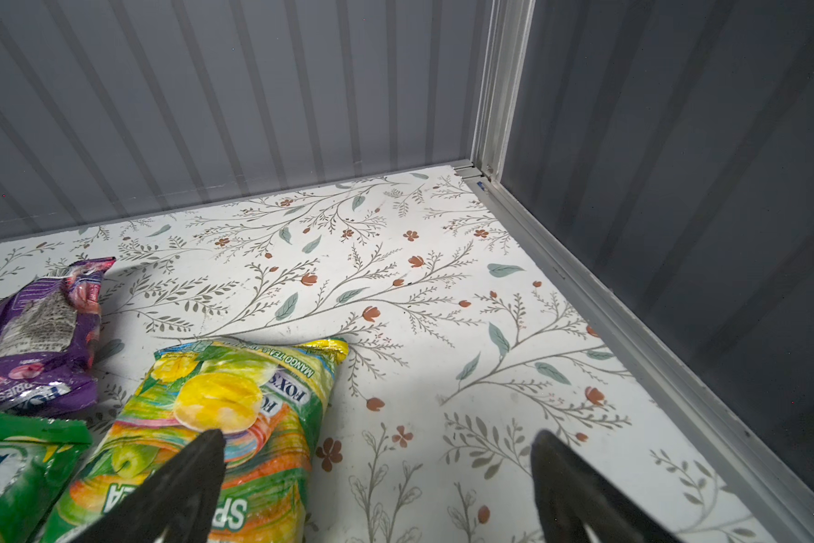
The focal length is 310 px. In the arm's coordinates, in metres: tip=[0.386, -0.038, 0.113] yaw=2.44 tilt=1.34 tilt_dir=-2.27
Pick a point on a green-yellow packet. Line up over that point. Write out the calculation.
Green-yellow packet: at (219, 398)
Where the gripper would land: (384, 536)
Error right in the image ~ -0.091 m
Error up in the image ~ 0.054 m
Image right, in the arm's axes = (cos(yaw), sin(yaw)) = (cos(2.44), sin(2.44)) = (-0.764, 0.645)
Image up, in the arm's axes = (-sin(yaw), cos(yaw)) = (-0.645, -0.764)
Move = error right * image right + error up * image up = -0.091 * (-0.764, 0.645) + 0.054 * (-0.645, -0.764) = (0.035, -0.100) m
New position = tip + move = (0.386, -0.038) + (0.035, -0.100) = (0.421, -0.138) m
Length of the move = sqrt(0.035**2 + (-0.100)**2) = 0.106 m
Lined up to begin with (within 0.02 m)? 0.106 >= 0.02, so no
